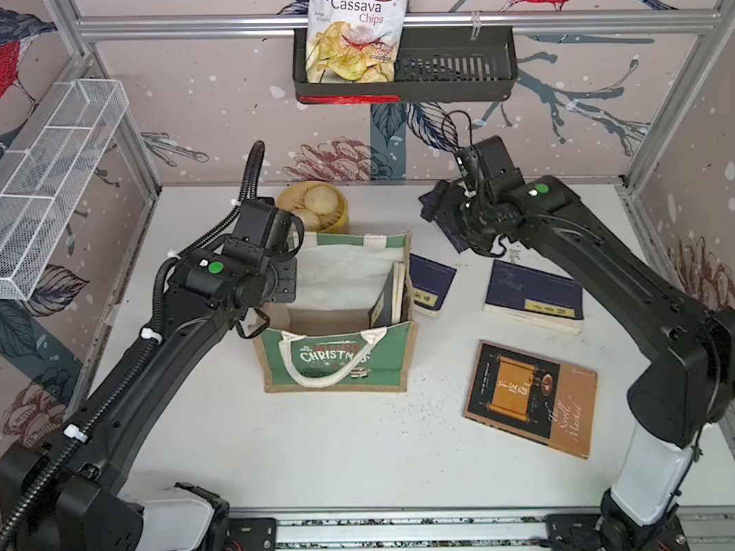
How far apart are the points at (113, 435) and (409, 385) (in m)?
0.573
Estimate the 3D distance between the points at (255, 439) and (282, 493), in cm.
9.7
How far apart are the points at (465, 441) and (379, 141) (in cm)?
67.9
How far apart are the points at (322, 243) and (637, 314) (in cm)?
50.1
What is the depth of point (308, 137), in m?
1.186
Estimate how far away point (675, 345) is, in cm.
46.3
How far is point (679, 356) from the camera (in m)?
0.453
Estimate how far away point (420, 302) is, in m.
0.999
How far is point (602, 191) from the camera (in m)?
1.220
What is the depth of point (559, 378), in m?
0.894
